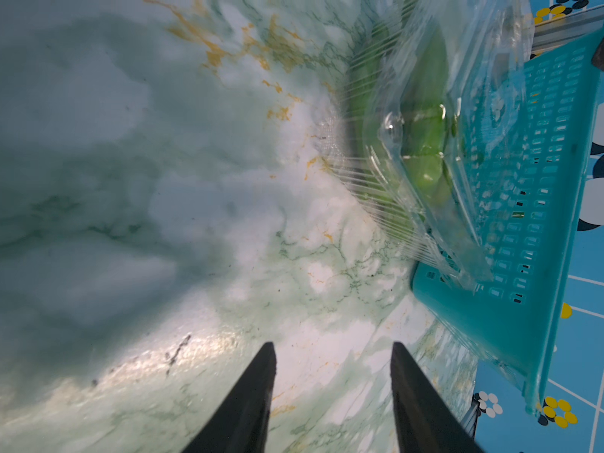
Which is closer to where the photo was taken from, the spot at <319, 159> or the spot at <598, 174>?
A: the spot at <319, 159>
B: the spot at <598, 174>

A

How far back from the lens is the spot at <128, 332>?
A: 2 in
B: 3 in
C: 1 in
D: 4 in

D

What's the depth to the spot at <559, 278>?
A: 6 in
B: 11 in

A

